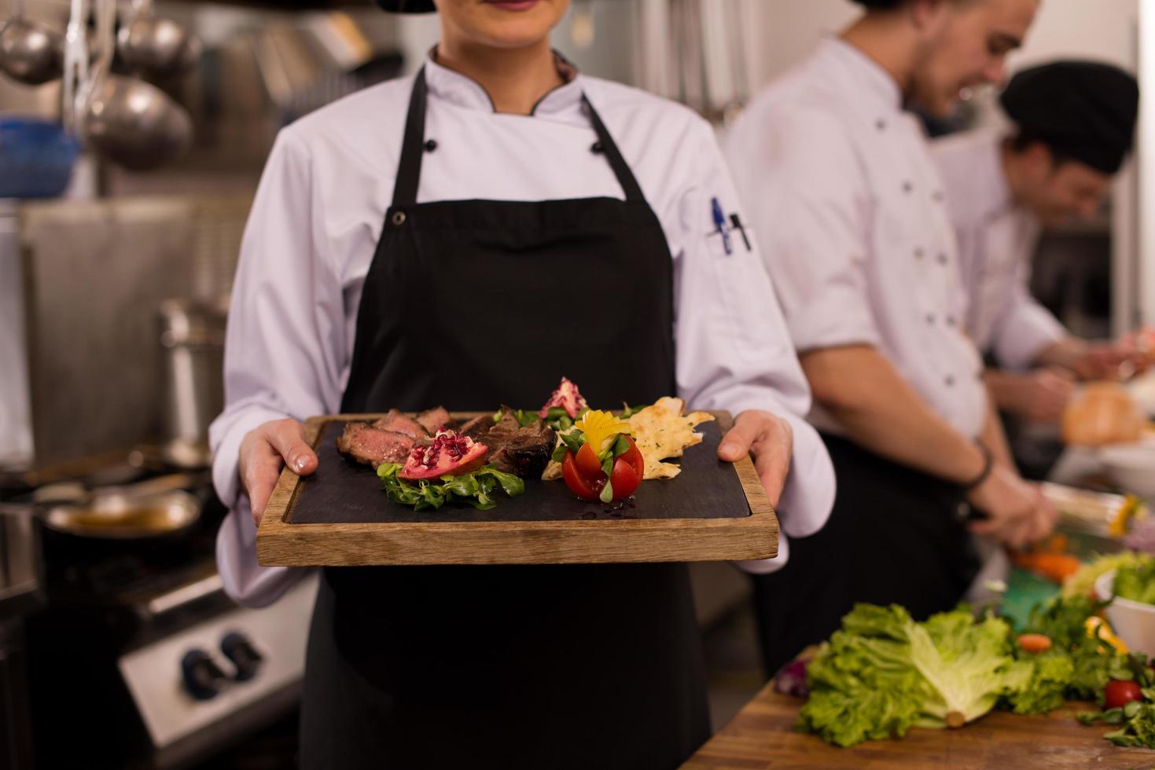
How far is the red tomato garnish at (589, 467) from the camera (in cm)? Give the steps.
Opposite edges: (561, 469), (643, 469)
Physical size ≈ 7.9 cm
Size in the image = 643 - 561 = 82 px
Focal length ≈ 1200 px
Distance = focal length · physical size / size in the image = 1200 · 7.9 / 82 = 115.6 cm
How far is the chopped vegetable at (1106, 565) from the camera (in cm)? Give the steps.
Opposite edges: (1062, 594), (1151, 554)
Physical size ≈ 15.7 cm
Size in the image = √((1151 - 1062)² + (594 - 554)²) = 98 px
Distance = focal length · physical size / size in the image = 1200 · 15.7 / 98 = 192.2 cm
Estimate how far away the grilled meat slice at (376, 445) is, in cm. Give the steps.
Opposite edges: (339, 437), (407, 456)
Physical size ≈ 7.4 cm
Size in the image = √((407 - 339)² + (456 - 437)²) = 71 px
Distance = focal length · physical size / size in the image = 1200 · 7.4 / 71 = 125.1 cm
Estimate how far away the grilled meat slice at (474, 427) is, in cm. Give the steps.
Opposite edges: (489, 413), (467, 436)
Physical size ≈ 3.4 cm
Size in the image = √((489 - 467)² + (436 - 413)²) = 32 px
Distance = focal length · physical size / size in the image = 1200 · 3.4 / 32 = 127.5 cm
